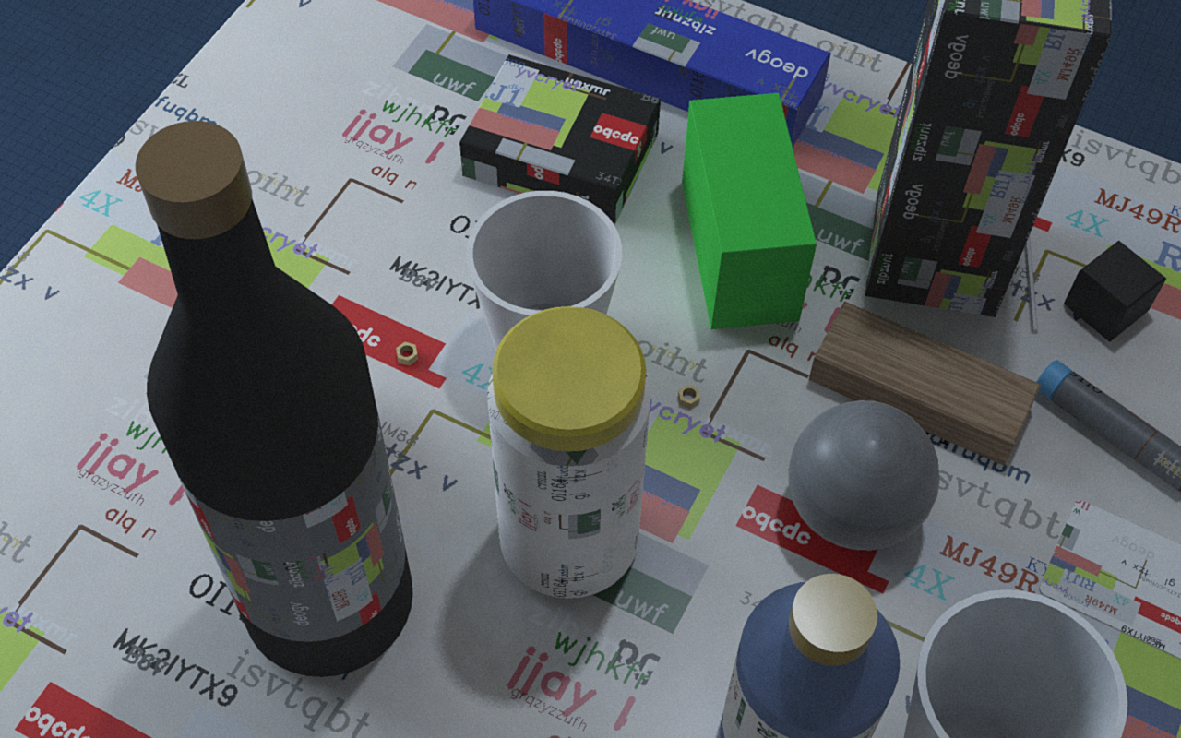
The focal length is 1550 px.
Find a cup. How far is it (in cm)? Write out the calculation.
Pixel: (542, 257)
Opposite edges: (474, 282), (618, 235)
Size in the image = √((618 - 474)² + (282 - 235)²) = 151 px
Actual size ≈ 7.1 cm
Depth = focal length · actual size / size in the image = 1550 · 7.1 / 151 = 72.9 cm
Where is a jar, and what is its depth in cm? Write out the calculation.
Pixel: (568, 449)
Opposite edges: (492, 452), (645, 452)
Size in the image = 645 - 492 = 153 px
Actual size ≈ 6.0 cm
Depth = focal length · actual size / size in the image = 1550 · 6.0 / 153 = 60.8 cm
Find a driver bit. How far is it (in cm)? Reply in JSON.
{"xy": [1031, 286], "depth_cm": 78.7}
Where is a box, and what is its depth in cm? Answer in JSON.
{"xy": [979, 145], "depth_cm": 67.8}
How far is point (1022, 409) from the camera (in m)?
0.725
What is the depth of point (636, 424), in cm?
59.3
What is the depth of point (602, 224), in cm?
71.5
